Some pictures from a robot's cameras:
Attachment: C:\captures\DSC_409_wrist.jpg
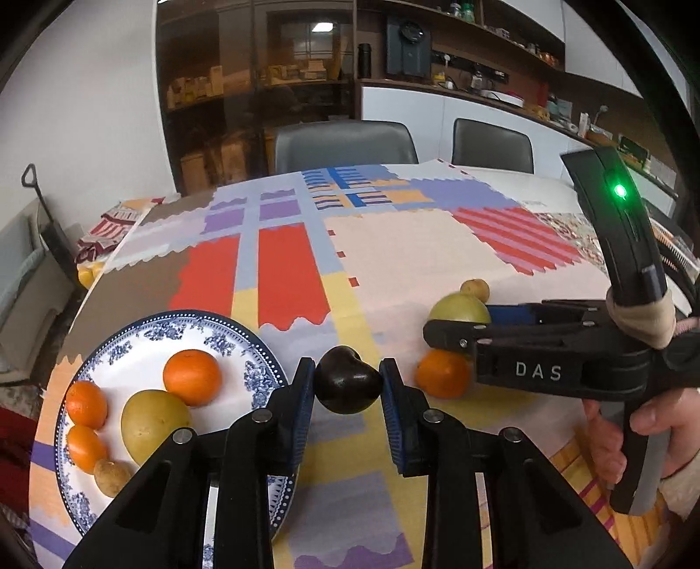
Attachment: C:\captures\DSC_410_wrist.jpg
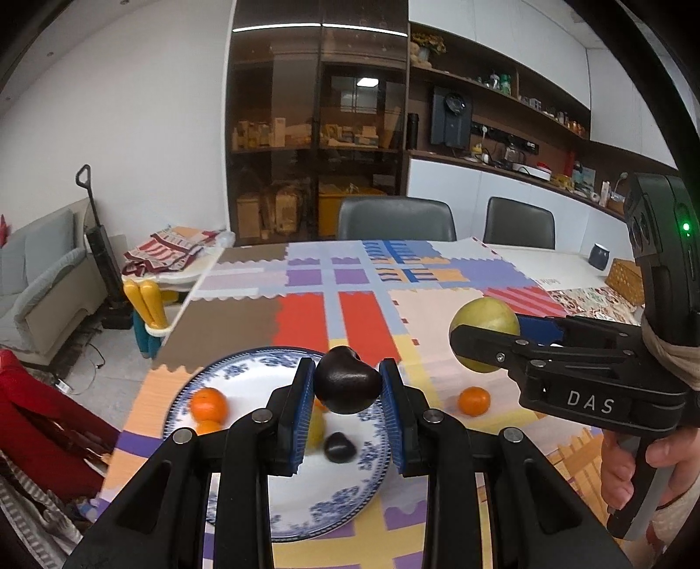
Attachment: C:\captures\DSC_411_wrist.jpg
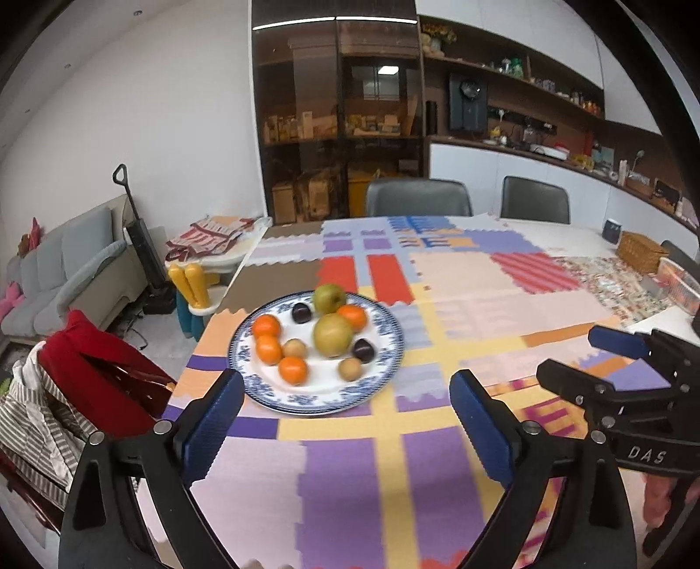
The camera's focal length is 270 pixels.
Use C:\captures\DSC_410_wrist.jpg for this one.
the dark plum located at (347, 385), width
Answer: The dark plum located at (347, 385): about 28 mm.
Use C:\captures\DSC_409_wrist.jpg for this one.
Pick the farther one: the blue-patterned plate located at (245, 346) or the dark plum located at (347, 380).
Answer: That would be the blue-patterned plate.
